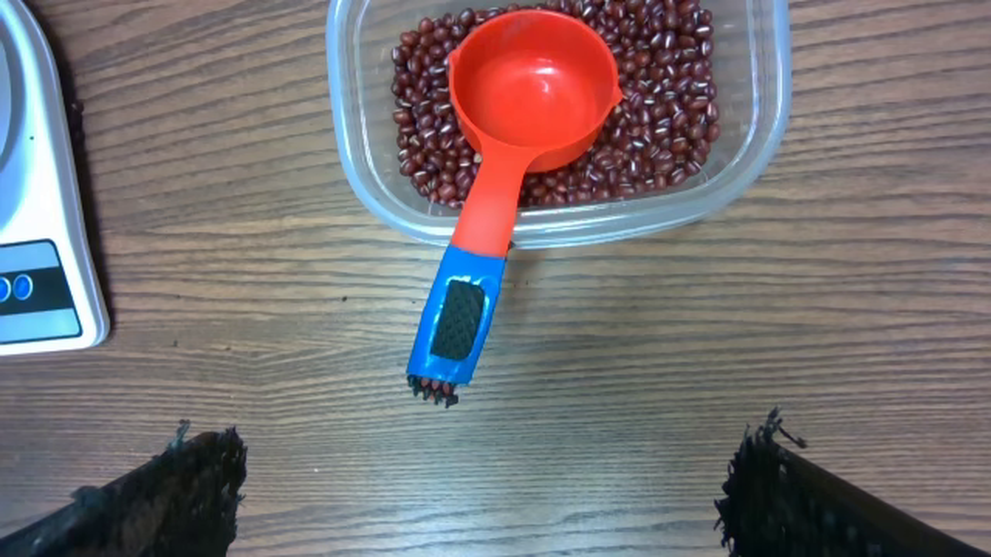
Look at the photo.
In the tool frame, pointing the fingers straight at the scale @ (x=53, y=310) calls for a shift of 24 centimeters left and 6 centimeters down.
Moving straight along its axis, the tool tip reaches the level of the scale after 17 centimeters.
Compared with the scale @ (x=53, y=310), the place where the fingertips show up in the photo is lower.
